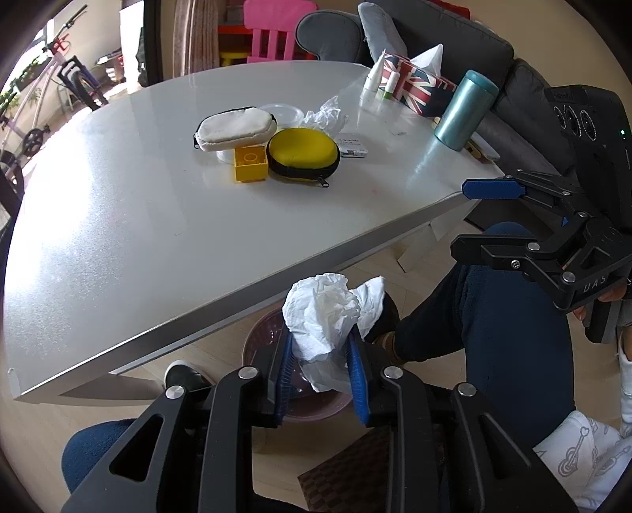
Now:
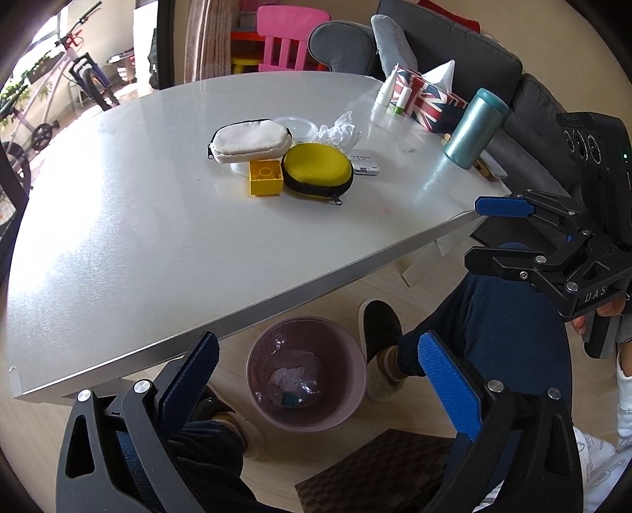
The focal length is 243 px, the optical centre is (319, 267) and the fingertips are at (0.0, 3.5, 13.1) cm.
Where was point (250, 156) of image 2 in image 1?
[234, 143]
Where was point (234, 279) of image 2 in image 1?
[220, 265]
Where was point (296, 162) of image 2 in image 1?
[281, 147]
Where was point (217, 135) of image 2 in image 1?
[202, 124]
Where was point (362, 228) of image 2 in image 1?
[351, 209]
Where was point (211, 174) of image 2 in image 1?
[199, 163]
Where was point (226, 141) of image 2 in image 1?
[211, 130]
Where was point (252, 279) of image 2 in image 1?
[238, 263]
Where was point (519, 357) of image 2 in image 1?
[518, 339]
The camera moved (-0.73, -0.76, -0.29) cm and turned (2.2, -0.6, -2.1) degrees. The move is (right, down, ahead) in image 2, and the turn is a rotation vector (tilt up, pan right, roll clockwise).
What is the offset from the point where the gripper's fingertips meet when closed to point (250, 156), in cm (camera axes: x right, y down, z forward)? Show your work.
Same point in image 1: (234, 143)
Lens distortion: too large to triangulate
Depth: about 20.8 cm
Right of the camera: about -6.6 cm
Down from the camera: about -10.6 cm
Offset = (right, down, depth) - fingertips = (-6.6, -10.6, 20.8) - (0.0, 3.5, 13.1) = (-6.6, -14.1, 7.7) cm
Between the fingers? no
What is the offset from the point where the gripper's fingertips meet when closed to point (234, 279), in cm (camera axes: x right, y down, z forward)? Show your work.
Same point in image 1: (220, 265)
Lens distortion: too large to triangulate
Depth: about 18.2 cm
Right of the camera: about -6.7 cm
Down from the camera: about 1.0 cm
Offset = (right, down, depth) - fingertips = (-6.7, 1.0, 18.2) - (0.0, 3.5, 13.1) = (-6.7, -2.5, 5.1) cm
Between the fingers? no
